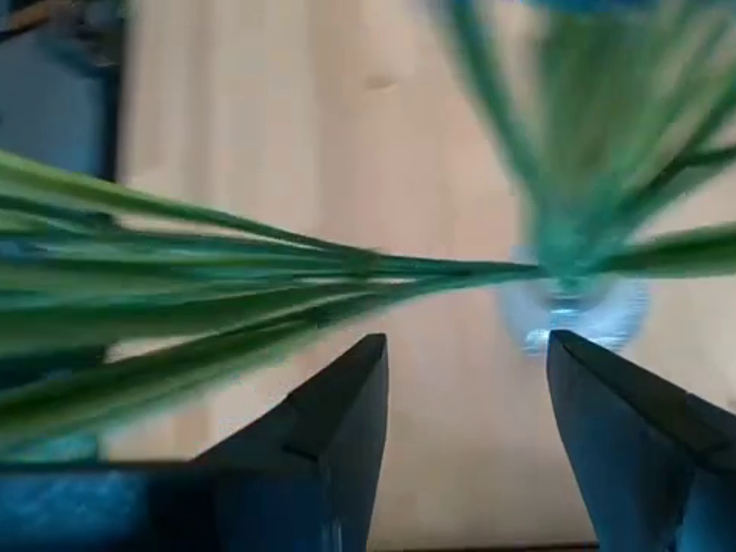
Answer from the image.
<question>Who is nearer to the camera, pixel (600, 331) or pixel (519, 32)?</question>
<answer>pixel (600, 331)</answer>
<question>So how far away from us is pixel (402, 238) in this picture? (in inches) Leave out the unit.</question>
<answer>12.9</answer>
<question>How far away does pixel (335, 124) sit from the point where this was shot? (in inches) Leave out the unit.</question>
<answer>14.7</answer>
